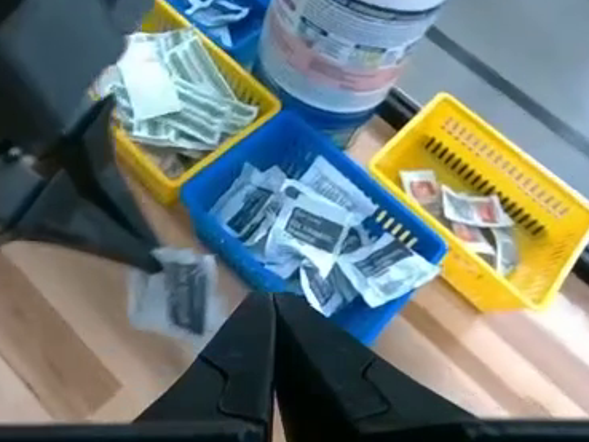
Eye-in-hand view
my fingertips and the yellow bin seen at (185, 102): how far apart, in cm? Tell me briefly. Around 29.5 centimeters to the yellow bin seen at (185, 102).
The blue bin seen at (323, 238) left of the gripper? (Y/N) N
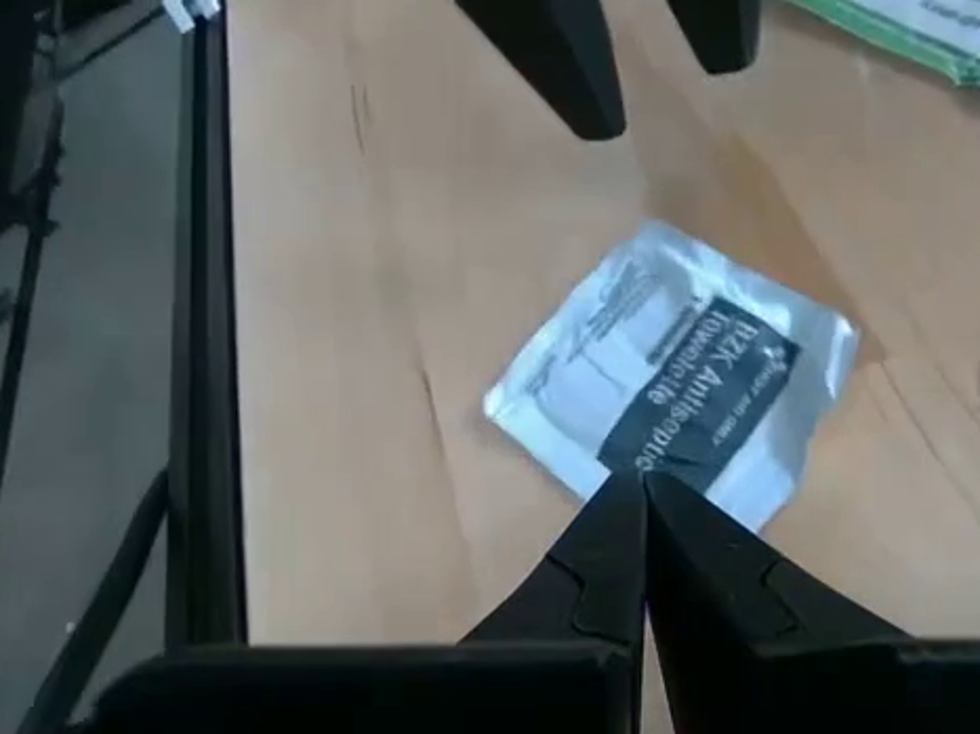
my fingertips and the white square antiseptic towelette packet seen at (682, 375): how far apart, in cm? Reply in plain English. Around 2.1 centimeters to the white square antiseptic towelette packet seen at (682, 375).
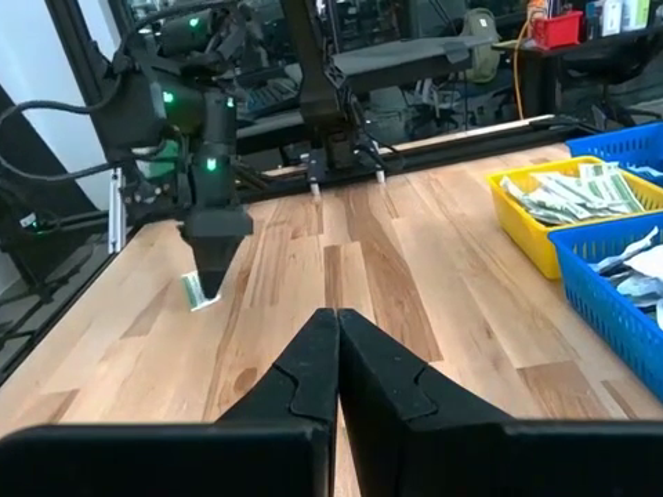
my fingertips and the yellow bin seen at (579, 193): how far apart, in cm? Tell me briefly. Around 39.5 centimeters to the yellow bin seen at (579, 193).
